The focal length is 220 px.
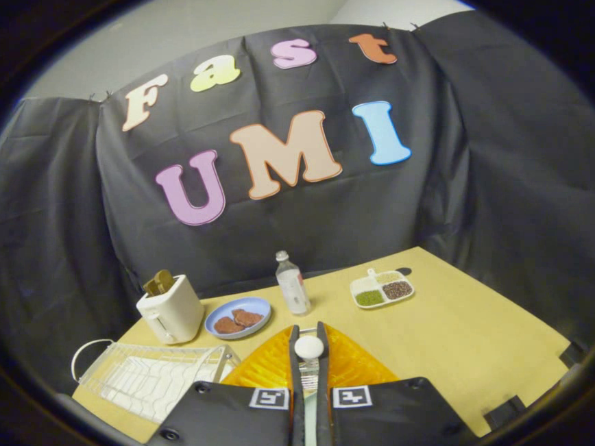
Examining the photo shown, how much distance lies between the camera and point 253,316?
0.526 metres

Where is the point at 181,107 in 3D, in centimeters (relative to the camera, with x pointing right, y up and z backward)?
(-49.9, 57.6, -74.0)

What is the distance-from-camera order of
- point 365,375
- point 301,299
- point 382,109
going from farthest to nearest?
point 382,109, point 301,299, point 365,375

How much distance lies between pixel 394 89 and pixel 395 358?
3.085 ft

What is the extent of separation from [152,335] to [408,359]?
2.418ft

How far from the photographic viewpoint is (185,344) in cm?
45.9

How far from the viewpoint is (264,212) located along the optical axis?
0.779 metres

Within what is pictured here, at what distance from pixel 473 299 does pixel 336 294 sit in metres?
0.356

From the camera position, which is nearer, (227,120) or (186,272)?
(227,120)

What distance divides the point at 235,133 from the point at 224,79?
0.334 m

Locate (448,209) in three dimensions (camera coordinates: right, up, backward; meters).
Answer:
(0.559, 0.070, -0.701)

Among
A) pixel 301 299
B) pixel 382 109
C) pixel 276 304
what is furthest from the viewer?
pixel 382 109

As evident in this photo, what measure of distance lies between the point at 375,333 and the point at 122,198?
112.1cm

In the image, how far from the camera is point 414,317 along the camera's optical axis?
382mm

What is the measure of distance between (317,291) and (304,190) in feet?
1.240

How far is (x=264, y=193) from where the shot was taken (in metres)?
0.768

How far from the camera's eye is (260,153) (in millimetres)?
744

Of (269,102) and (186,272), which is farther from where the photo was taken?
(186,272)

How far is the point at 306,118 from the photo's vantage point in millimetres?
709

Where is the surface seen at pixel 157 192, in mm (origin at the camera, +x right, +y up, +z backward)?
(-587, 155, -805)

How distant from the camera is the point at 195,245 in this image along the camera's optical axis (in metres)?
0.827

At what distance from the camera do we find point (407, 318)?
0.386 metres

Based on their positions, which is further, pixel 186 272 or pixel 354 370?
pixel 186 272
